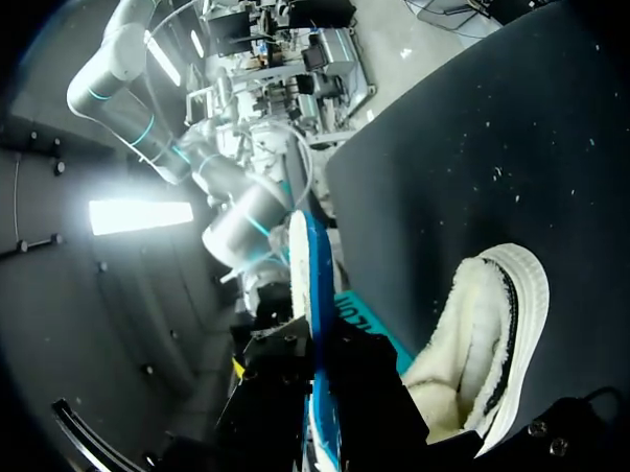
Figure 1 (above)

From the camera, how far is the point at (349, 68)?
Approx. 4.8 ft.
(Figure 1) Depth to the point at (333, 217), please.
Approx. 4.2 ft.
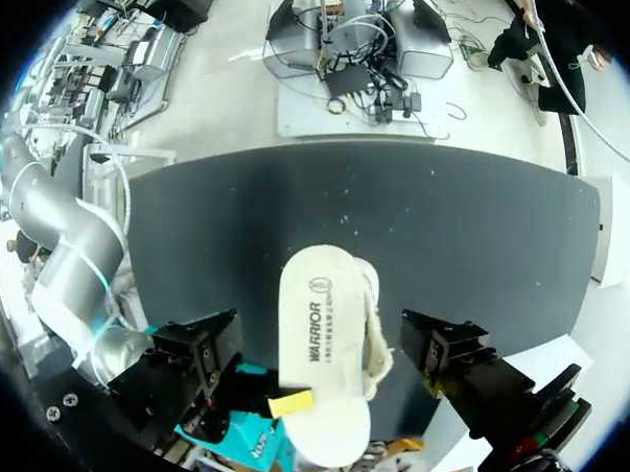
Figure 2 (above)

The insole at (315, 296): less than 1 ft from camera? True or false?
True.
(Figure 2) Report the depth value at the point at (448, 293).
Approx. 0.9 ft.
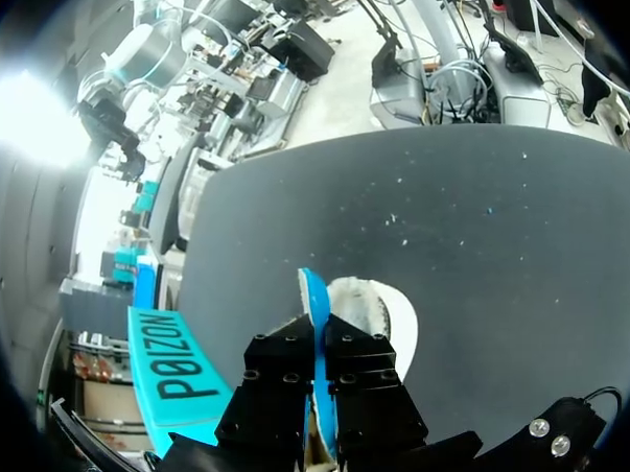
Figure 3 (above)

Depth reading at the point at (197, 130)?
Approx. 8.8 ft.
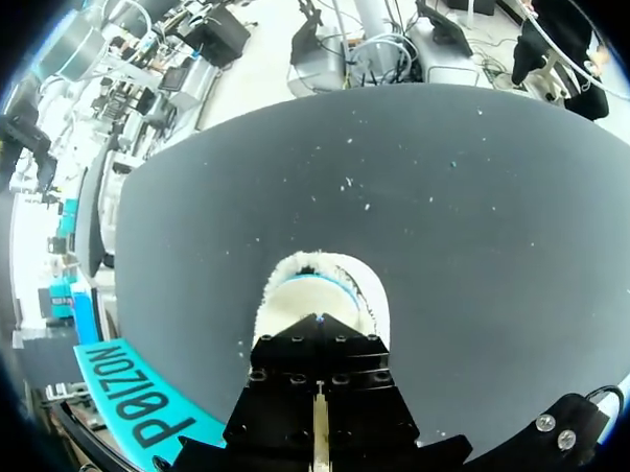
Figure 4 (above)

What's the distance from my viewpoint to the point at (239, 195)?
Approx. 0.7 ft.
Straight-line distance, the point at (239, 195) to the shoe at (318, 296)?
Approx. 0.5 ft.
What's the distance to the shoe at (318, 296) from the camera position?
Approx. 0.4 ft.
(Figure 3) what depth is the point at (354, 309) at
Approx. 0.4 ft.
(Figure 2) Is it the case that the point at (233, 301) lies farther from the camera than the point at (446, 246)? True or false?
True.
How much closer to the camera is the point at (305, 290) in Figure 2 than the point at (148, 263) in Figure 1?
8.2 ft.
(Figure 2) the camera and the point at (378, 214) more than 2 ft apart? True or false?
False.
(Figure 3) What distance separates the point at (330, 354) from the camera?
Approx. 0.3 ft.
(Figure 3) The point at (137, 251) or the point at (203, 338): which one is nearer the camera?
The point at (203, 338).
